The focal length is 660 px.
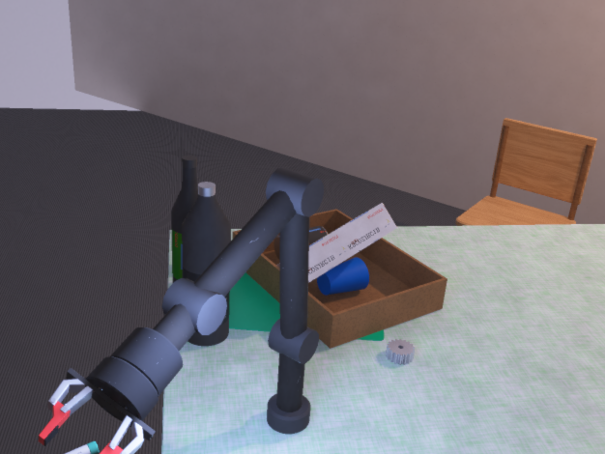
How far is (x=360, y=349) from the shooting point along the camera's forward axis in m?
1.289

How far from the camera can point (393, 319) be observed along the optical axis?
135.5cm

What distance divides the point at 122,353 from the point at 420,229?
3.905 ft

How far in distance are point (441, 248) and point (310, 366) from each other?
0.619 m

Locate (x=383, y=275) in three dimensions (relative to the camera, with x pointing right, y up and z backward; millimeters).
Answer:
(188, -114, -1546)

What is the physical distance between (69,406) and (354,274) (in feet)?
2.652

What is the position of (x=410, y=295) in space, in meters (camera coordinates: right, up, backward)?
(0.220, -0.140, -1.354)

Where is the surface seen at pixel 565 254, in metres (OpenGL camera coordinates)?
(0.688, -0.072, -1.721)

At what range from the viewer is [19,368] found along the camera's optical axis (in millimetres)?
2558

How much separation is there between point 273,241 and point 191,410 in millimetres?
587

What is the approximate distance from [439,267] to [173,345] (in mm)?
978

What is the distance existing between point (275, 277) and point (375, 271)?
0.898 ft

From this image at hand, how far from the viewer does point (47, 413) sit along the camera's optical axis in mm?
2346

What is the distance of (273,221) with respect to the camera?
86.4cm

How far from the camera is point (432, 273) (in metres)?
1.430

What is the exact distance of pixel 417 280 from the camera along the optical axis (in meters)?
1.478

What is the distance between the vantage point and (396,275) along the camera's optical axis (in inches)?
60.44

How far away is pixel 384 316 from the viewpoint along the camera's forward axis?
1.334 meters
